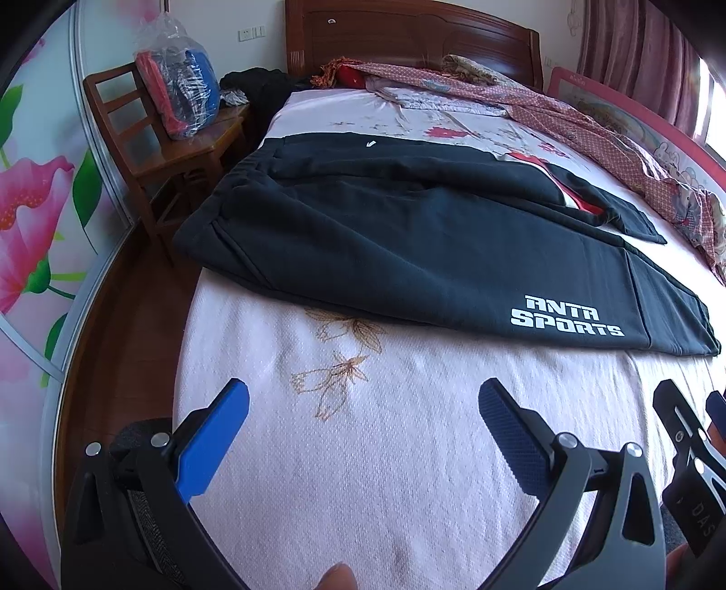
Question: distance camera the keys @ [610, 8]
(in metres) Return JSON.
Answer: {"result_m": null}

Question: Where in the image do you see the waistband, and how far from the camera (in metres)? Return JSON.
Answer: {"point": [241, 182], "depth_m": 0.268}

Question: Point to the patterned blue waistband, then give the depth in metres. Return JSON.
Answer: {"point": null, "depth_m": null}

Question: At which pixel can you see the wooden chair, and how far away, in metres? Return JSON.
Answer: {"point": [150, 150], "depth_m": 0.727}

